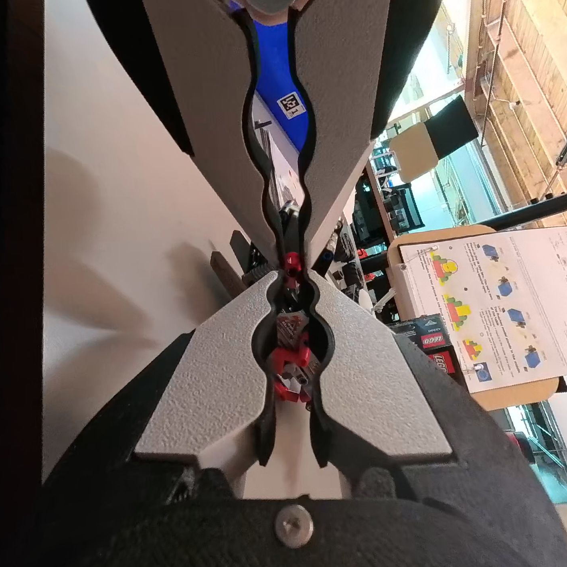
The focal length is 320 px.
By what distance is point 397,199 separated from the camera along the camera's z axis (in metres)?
2.010

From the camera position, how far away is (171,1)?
88mm

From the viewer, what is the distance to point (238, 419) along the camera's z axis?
68 millimetres

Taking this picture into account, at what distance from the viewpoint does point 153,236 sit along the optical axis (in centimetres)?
18.3

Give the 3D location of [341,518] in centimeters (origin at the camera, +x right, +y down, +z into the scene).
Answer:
(0.9, 3.7, 4.8)

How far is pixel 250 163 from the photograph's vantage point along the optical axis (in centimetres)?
11.4

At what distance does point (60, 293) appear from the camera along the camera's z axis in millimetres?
127

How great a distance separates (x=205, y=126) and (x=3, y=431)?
0.116 meters

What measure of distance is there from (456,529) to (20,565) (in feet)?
0.217

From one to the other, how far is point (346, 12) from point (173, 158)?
0.539 ft

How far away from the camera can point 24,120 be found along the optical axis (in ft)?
0.465

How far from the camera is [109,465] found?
60mm

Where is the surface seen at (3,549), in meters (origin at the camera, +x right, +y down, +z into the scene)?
(-0.081, 0.078, 0.092)

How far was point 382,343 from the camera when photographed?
89 mm

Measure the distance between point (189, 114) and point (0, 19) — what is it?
0.117 m

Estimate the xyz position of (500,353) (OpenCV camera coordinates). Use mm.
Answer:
(380, 125, 546)
